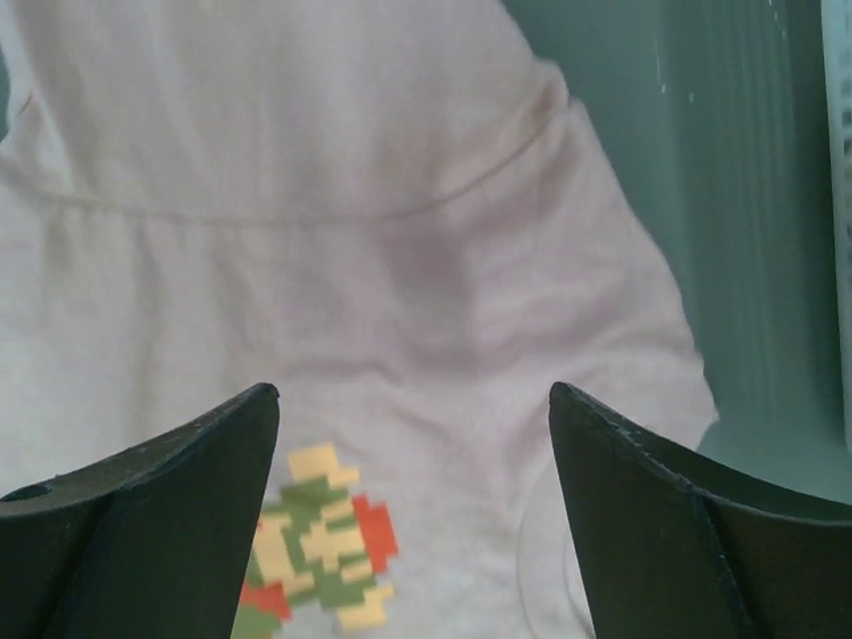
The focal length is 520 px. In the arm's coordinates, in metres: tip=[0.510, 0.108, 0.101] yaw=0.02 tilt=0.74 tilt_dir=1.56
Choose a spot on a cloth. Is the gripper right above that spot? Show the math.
Cloth: pixel (353, 205)
Where the gripper would land: (410, 347)
Error right in the image ≈ -0.023 m
Error up in the image ≈ 0.059 m
Image right, in the arm's axes = (cos(yaw), sin(yaw)) = (cos(0.02), sin(0.02)) = (1.000, 0.020)
Image up, in the arm's axes = (-sin(yaw), cos(yaw)) = (-0.020, 1.000)
Move = error right * image right + error up * image up = -0.023 * (1.000, 0.020) + 0.059 * (-0.020, 1.000) = (-0.024, 0.059) m
Goal = tip + move = (0.510, 0.108) + (-0.024, 0.059) = (0.486, 0.167) m
Length of the move = sqrt((-0.024)^2 + 0.059^2) = 0.064 m
Lined up (within 0.02 m)? 0.064 >= 0.02, so no
